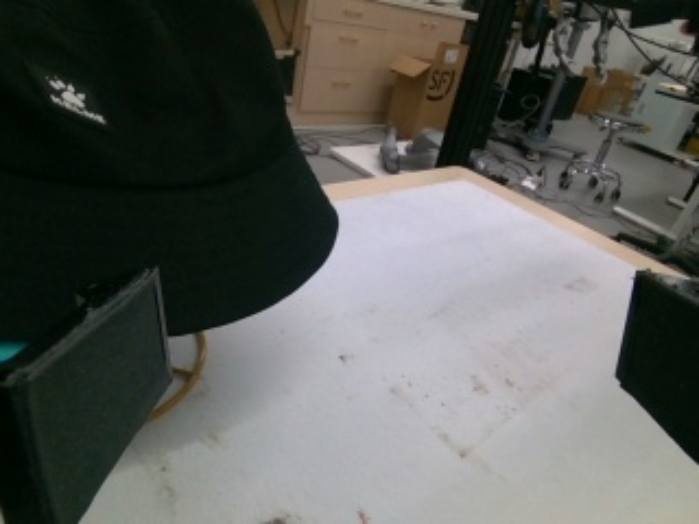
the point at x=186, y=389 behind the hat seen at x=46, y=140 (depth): 150 mm
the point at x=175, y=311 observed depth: 198 mm
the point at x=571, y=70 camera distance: 3558 mm
